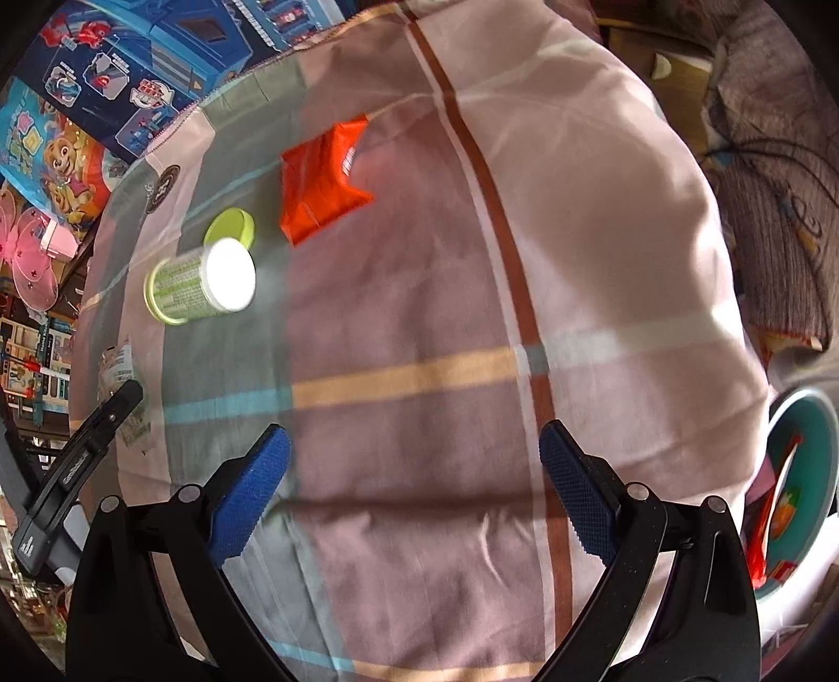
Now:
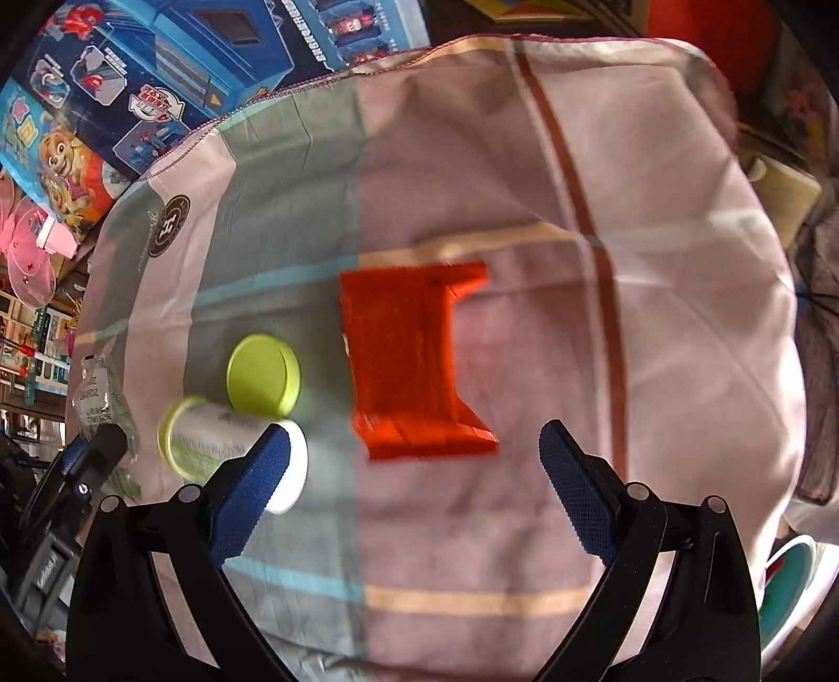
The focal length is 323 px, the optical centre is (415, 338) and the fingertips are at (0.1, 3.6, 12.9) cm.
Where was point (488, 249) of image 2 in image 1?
[375, 114]
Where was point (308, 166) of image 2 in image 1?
[266, 116]
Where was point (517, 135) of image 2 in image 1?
[401, 55]
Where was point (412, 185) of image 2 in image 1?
[333, 104]
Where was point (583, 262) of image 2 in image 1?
[435, 99]
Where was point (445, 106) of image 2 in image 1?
[356, 56]
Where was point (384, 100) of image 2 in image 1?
[317, 65]
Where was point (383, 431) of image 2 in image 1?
[297, 216]
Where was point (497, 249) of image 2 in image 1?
[381, 113]
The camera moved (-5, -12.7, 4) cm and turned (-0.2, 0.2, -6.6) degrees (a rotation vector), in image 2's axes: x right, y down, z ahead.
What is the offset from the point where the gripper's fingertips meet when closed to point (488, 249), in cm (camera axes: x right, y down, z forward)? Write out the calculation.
In image 1: (375, 114)
Lens distortion: too large to triangulate
Estimated depth ≈ 16.6 cm
Right of the camera ≈ 4.0 cm
Down from the camera ≈ -4.8 cm
From the fingertips = (right, down, depth) − fingertips = (4.0, -4.8, 16.6) − (0.1, 3.6, 12.9) = (3.9, -8.4, 3.7) cm
If I closed now, would that point be between the fingertips? no
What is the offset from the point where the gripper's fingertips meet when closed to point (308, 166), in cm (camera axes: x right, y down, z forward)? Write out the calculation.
In image 1: (266, 116)
Lens distortion: too large to triangulate
Estimated depth ≈ 23.3 cm
Right of the camera ≈ -8.9 cm
Down from the camera ≈ -14.4 cm
From the fingertips = (right, down, depth) − fingertips = (-8.9, -14.4, 23.3) − (0.1, 3.6, 12.9) = (-9.0, -18.0, 10.4) cm
If I closed now, would that point be between the fingertips? no
